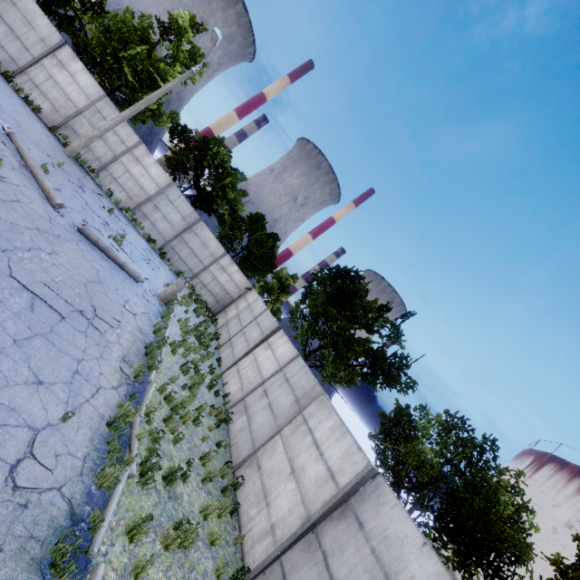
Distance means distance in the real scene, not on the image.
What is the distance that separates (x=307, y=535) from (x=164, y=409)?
4669 mm

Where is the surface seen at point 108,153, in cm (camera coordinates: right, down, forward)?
(-1125, -844, 1795)

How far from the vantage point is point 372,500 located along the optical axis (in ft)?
20.2

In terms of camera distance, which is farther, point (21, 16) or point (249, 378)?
point (21, 16)

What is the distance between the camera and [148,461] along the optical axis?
614 cm

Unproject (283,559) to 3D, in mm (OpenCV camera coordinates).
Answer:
(-146, 5778, 6215)

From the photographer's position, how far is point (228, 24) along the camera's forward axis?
74.4m

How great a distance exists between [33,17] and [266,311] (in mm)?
20064

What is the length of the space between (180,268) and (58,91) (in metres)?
11.9

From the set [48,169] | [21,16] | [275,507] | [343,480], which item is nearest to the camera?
[343,480]

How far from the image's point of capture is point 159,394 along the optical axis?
8.23 m

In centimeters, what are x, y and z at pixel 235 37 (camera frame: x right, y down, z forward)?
(-1458, -6712, 7712)

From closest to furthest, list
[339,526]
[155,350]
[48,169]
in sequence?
[339,526] < [155,350] < [48,169]

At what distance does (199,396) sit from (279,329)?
17.1ft

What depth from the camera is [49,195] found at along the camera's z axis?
33.3ft

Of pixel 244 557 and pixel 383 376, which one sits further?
pixel 383 376

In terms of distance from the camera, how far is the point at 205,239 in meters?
20.8

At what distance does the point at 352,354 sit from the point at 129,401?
999 centimetres

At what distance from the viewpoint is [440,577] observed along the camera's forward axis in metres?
4.70

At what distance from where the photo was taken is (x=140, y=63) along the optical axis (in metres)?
18.0

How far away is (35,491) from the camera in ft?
12.9

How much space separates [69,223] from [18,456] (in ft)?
29.8

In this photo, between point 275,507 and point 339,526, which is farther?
point 275,507
